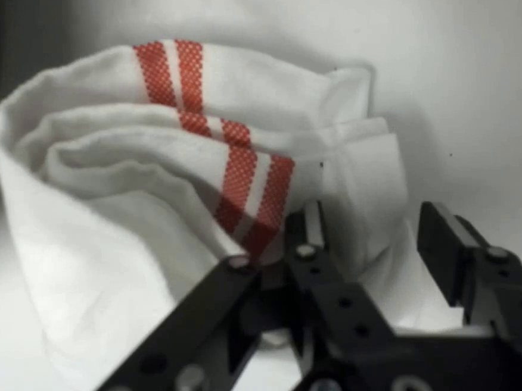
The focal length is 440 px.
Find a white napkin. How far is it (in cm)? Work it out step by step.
Position in the image: (173, 140)
Edge pixels: (14, 239), (399, 152)
Span in the image = √((399 - 14)² + (239 - 152)²) = 395 px
Actual span ≈ 13.9 cm
Depth = focal length × actual span / span in the image = 440 × 13.9 / 395 = 15.5 cm
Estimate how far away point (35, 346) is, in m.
0.23
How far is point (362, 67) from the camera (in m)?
0.17
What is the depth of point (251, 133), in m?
0.16
